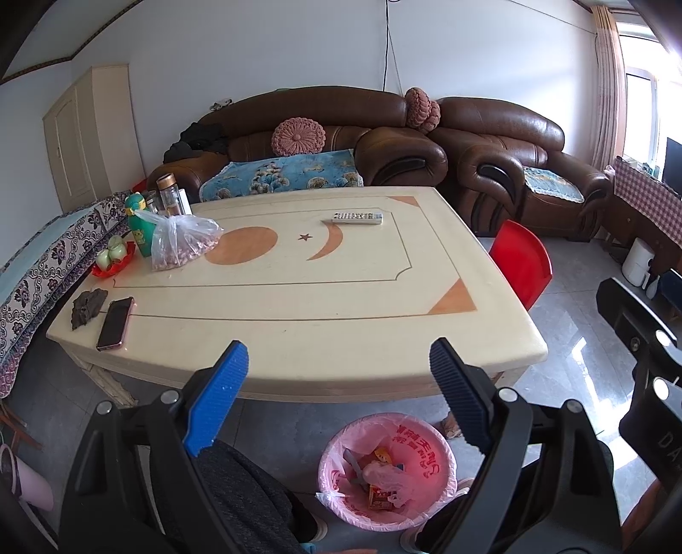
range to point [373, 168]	4ft
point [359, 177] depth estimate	4ft
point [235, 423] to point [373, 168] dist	4ft
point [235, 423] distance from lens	2ft
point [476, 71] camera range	5ft
